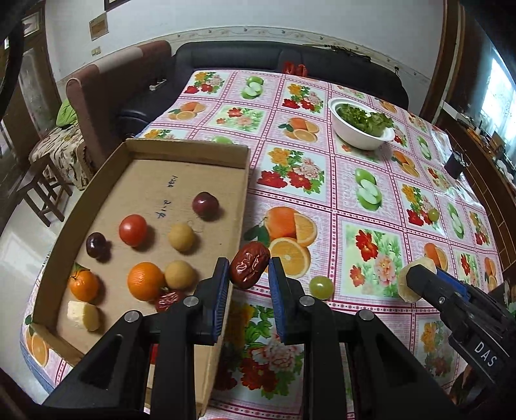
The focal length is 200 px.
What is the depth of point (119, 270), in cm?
17.4
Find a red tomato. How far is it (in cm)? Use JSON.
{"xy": [133, 230], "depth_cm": 17.6}
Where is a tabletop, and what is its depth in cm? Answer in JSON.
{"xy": [371, 200], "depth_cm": 25.4}
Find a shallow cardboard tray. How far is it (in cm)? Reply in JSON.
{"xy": [96, 206], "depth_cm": 21.5}
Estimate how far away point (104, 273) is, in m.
0.169
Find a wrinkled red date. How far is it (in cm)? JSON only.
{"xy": [249, 268], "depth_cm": 11.1}
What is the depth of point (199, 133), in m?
0.329
